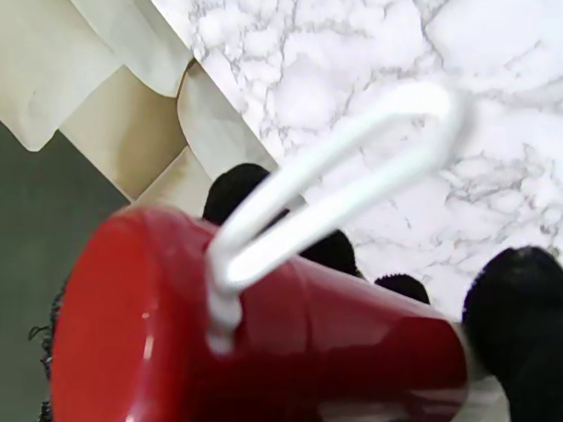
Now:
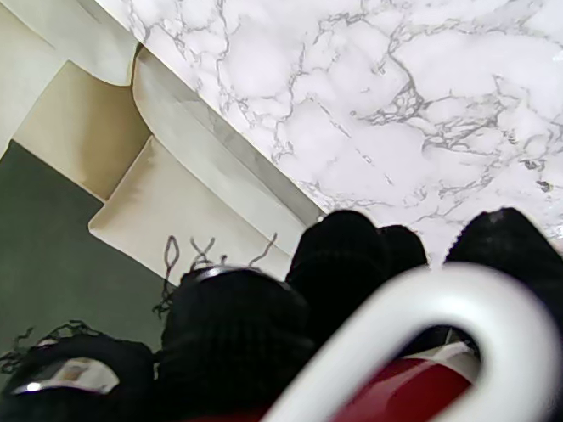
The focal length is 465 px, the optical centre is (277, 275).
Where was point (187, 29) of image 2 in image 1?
[245, 57]
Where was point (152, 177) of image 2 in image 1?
[180, 186]
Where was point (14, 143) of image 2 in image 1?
[58, 134]
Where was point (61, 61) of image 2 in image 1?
[117, 65]
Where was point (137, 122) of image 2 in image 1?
[175, 132]
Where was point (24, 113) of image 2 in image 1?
[73, 106]
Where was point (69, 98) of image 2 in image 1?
[117, 100]
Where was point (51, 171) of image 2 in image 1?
[87, 165]
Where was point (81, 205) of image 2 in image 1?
[107, 203]
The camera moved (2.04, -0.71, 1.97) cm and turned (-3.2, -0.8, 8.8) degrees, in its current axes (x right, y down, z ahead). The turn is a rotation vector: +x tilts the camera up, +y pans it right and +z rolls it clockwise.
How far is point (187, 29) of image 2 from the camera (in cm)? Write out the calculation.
Match in image 1: (245, 57)
Lens distortion: small
With the camera's turn undone = (245, 57) rotated by (3.2, 0.8, -8.8) degrees = (215, 32)
Shift in x = 215 − 187 = 28 px
Pixels from centre = 215 − 277 = -62 px
Depth = (focal length × move right − pixels from centre × move ahead) / shift = (465 × 2.04 − (-62) × 1.97) / 28 = (948.6 − (-122.14)) / 28 = 1070.74 / 28 = 38.2 cm
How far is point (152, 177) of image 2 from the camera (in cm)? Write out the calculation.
Match in image 1: (180, 186)
Lens distortion: small
With the camera's turn undone = (180, 186) rotated by (3.2, 0.8, -8.8) degrees = (171, 175)
Shift in x = 171 − 152 = 19 px
Pixels from centre = 171 − 277 = -106 px
Depth = (focal length × move right − pixels from centre × move ahead) / shift = (465 × 2.04 − (-106) × 1.97) / 19 = (948.6 − (-208.82)) / 19 = 1157.42 / 19 = 60.9 cm
